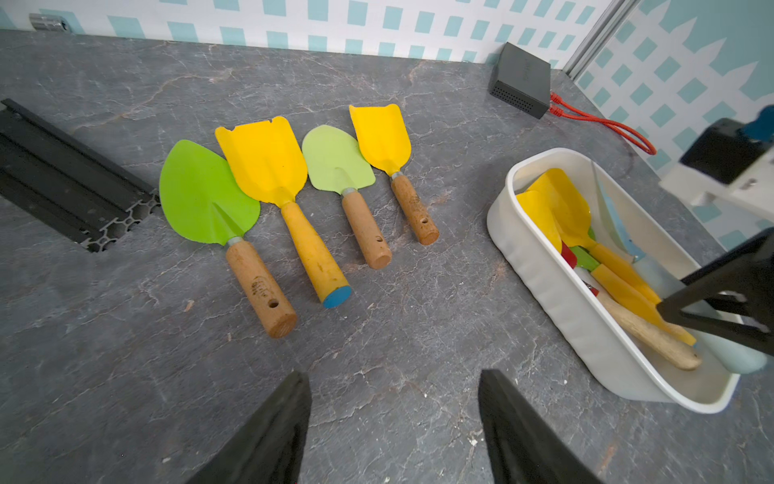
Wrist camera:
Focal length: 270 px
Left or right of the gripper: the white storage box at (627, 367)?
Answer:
right
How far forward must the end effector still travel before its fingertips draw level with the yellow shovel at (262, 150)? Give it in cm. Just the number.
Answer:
22.3
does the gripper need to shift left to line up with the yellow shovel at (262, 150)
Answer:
Yes
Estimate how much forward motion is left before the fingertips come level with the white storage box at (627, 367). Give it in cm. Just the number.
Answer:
8.9
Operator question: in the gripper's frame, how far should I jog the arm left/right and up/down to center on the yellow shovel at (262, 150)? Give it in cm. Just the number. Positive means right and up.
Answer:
[-13.2, 3.4]
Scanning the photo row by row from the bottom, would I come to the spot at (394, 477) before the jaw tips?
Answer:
Yes
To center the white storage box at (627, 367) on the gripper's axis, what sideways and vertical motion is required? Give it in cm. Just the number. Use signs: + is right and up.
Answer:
[19.3, -10.3]
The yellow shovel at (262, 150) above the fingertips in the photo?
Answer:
Yes
